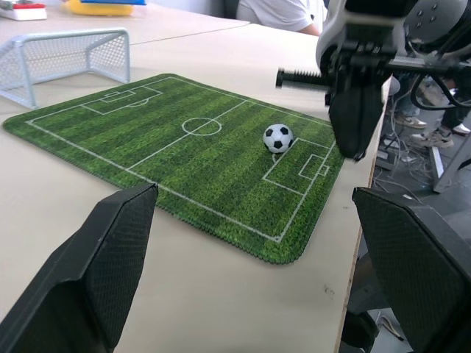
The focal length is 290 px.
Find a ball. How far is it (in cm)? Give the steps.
Location: (279, 137)
Edges: (269, 126), (287, 150)
Apparent span = sqrt((287 - 269)^2 + (150 - 126)^2) = 30 px
Actual span ≈ 2.3 cm
Depth = focal length * actual span / apparent span = 290 * 2.3 / 30 = 22.2 cm
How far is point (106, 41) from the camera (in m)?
0.292
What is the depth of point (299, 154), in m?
0.232
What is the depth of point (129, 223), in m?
0.076
